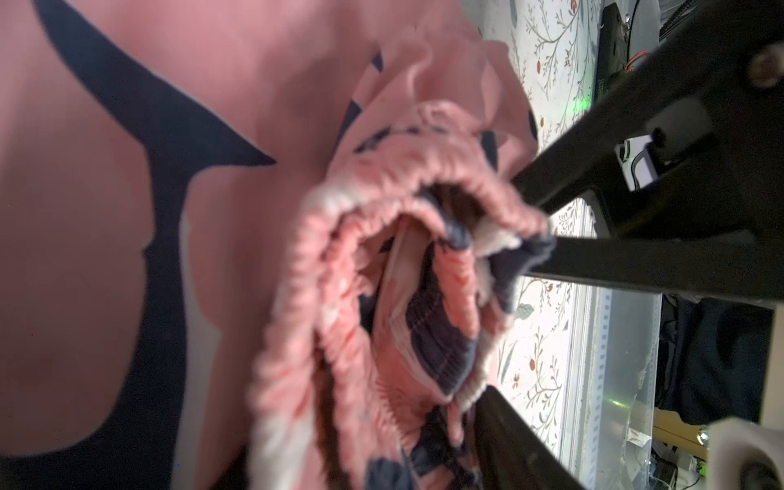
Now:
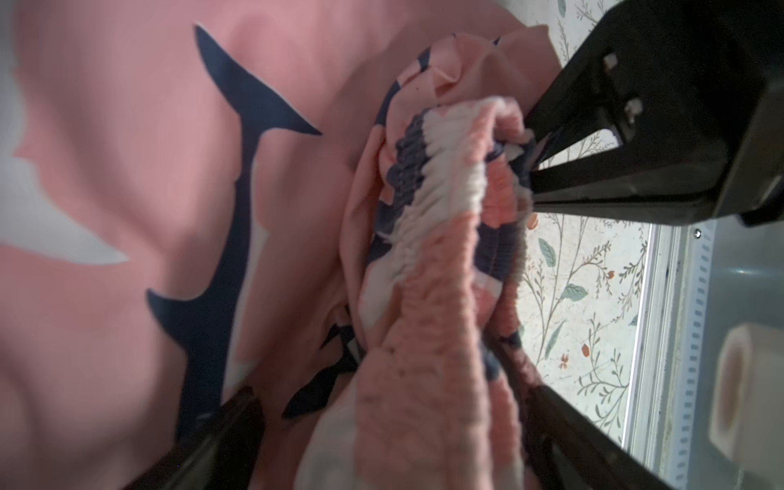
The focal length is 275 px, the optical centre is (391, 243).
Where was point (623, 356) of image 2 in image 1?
[558, 360]
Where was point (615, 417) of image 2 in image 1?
[553, 418]
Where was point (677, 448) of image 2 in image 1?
[592, 427]
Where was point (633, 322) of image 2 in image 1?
[566, 327]
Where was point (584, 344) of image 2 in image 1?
[531, 359]
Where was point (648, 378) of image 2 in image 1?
[575, 373]
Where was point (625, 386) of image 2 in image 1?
[559, 387]
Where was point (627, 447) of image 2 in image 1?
[561, 441]
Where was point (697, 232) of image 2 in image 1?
hidden
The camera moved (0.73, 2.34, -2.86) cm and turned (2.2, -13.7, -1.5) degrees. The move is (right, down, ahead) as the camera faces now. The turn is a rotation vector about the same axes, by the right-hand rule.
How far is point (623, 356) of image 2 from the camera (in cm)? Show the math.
In image 1: (558, 360)
Lens distortion: small
With the camera's turn undone = (558, 360) rotated by (-2.2, 13.7, 1.5) degrees = (666, 405)
Parallax in y = 405 − 356 = 49 px
Pixels from centre = 405 − 243 = 162 px
Depth = (focal length × move down − pixels from centre × move ahead) ÷ parallax = (275 × 2.34 − 162 × (-2.86)) ÷ 49 = (643.5 − (-463.32)) ÷ 49 = 1106.82 ÷ 49 = 22.6 cm
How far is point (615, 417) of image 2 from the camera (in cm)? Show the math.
In image 1: (553, 418)
Lens distortion: small, but non-square pixels can throw off triangulation
Depth ≈ 22.4 cm
